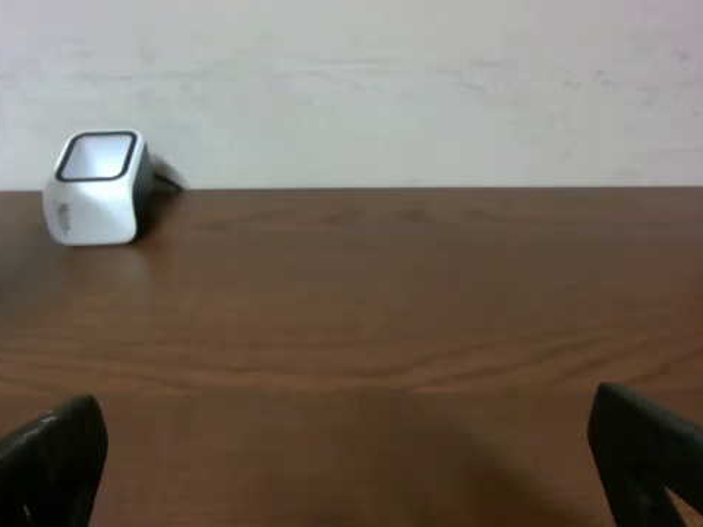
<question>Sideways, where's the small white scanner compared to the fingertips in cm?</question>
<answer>Left 23.7 cm.</answer>
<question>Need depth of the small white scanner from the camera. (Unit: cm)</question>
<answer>46.0 cm.</answer>
